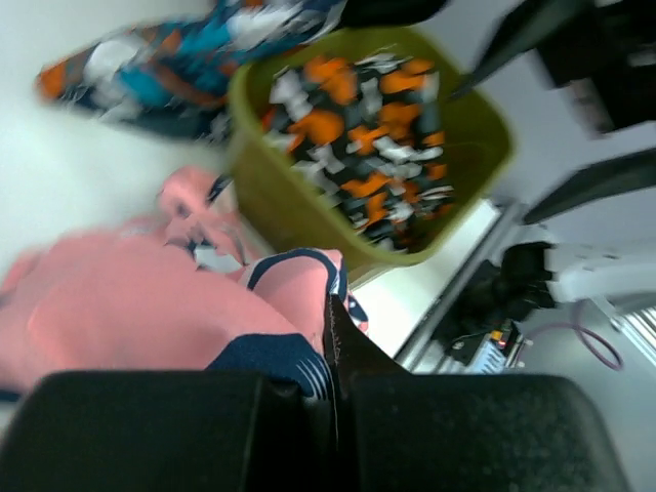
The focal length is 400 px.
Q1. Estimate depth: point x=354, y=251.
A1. 14.9 in

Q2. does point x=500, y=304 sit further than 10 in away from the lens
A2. Yes

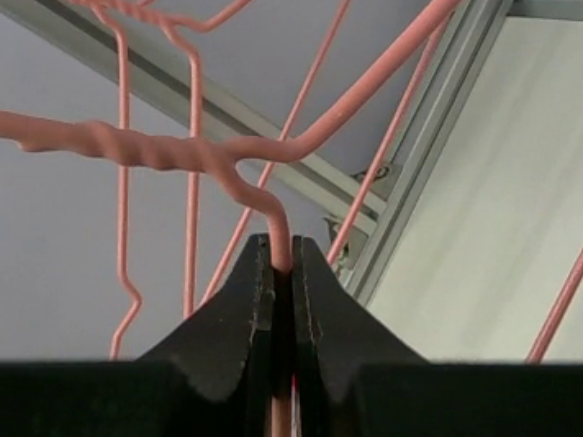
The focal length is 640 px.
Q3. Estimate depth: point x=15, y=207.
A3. 20.7 in

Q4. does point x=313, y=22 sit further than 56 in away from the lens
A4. No

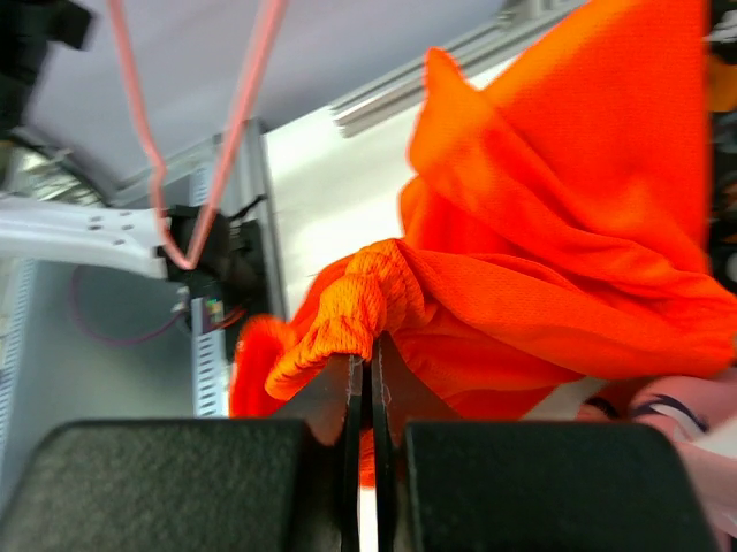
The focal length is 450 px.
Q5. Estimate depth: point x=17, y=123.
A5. 11.9 in

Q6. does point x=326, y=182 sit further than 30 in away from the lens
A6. No

